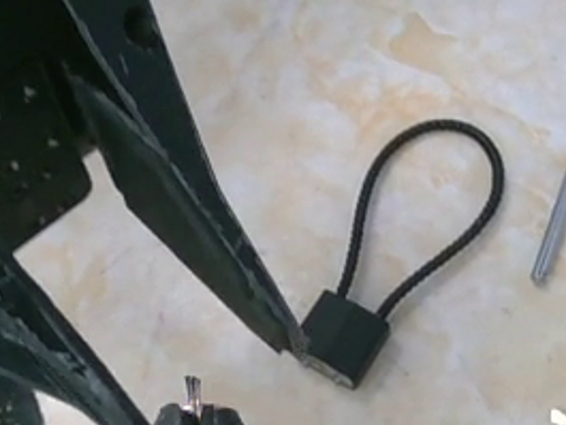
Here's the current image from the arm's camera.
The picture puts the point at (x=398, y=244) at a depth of 39 centimeters.
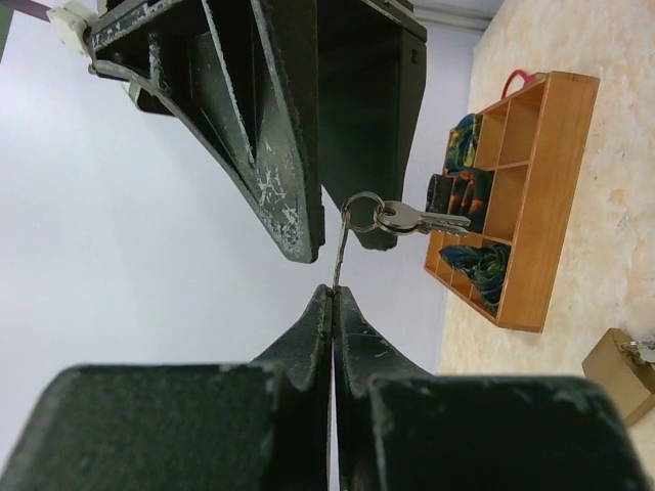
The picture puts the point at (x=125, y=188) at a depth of 74 centimeters.
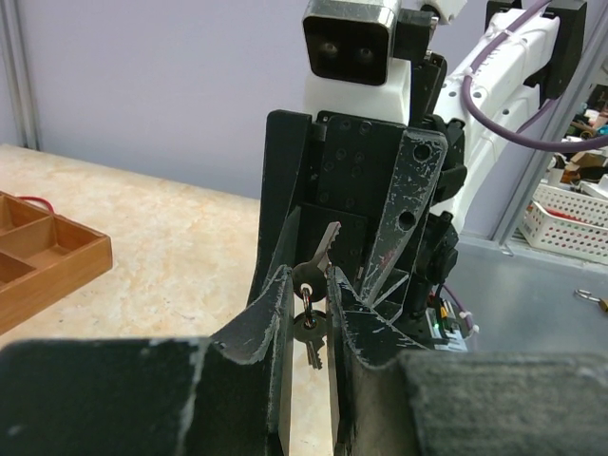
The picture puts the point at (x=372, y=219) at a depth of 20 centimeters.
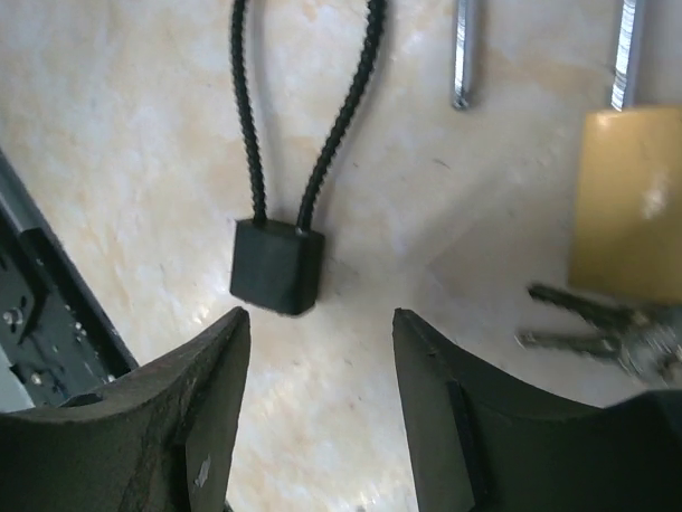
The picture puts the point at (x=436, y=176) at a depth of 14 centimeters.
